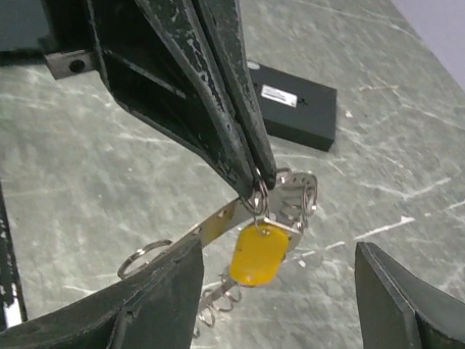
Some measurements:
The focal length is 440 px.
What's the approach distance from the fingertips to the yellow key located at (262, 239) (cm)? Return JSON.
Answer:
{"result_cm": 2.0}
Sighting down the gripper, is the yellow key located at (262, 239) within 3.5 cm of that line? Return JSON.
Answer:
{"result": true}
